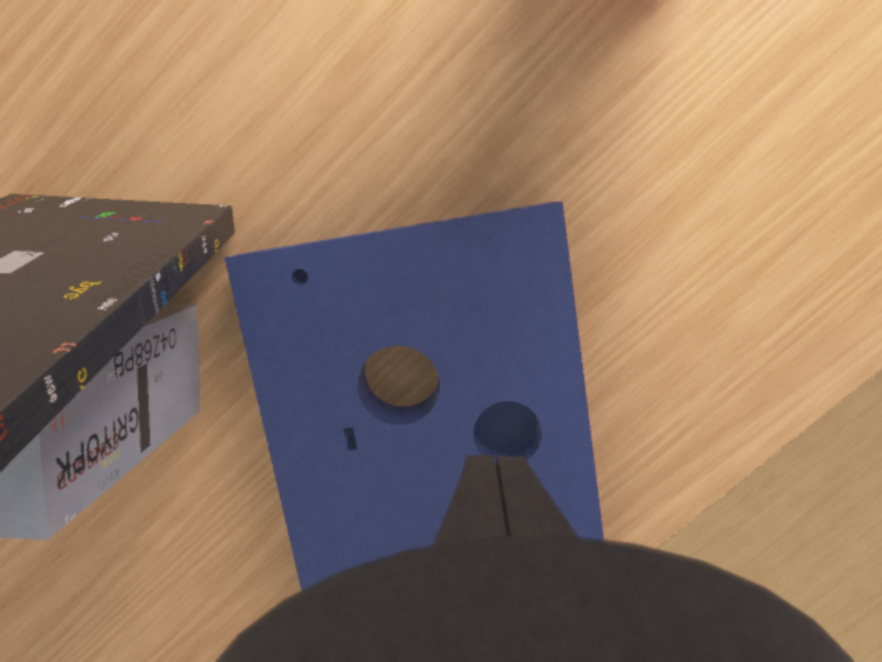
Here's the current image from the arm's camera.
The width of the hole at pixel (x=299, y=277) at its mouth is 9 millimetres.
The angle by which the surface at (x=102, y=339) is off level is 90 degrees.
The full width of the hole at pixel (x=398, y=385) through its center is 44 millimetres.
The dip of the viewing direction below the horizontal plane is 79 degrees.
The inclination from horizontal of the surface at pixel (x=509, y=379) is 0 degrees.
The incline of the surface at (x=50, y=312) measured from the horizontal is 74 degrees.
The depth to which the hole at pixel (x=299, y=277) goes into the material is 9 millimetres.
